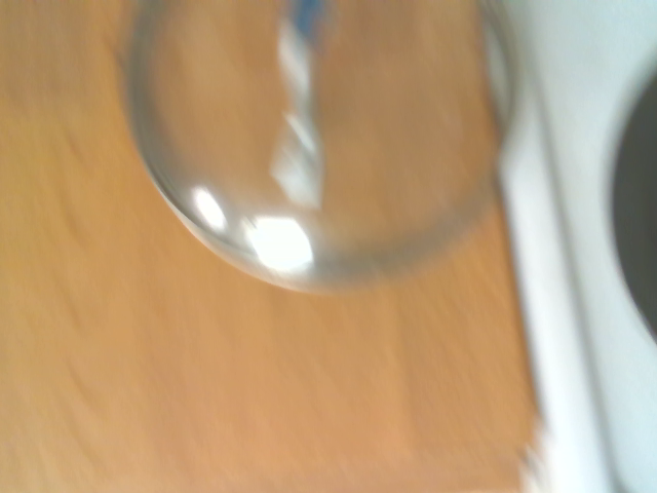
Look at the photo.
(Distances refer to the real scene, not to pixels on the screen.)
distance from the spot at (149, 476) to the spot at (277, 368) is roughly 6.7 cm
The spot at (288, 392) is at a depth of 26.0 cm.
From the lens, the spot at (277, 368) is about 26.1 cm away.
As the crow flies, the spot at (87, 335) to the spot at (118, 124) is 9.2 cm.
